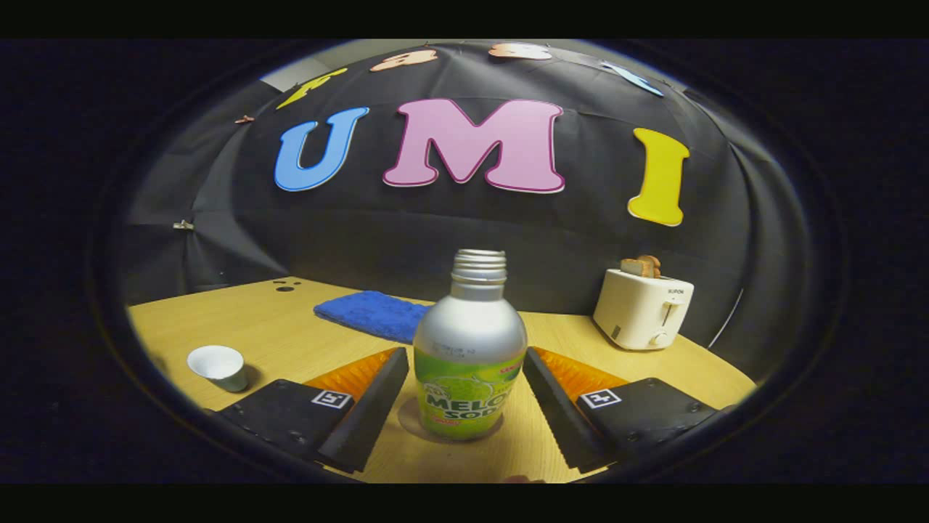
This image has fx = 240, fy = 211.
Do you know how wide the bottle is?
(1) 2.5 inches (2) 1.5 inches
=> 1
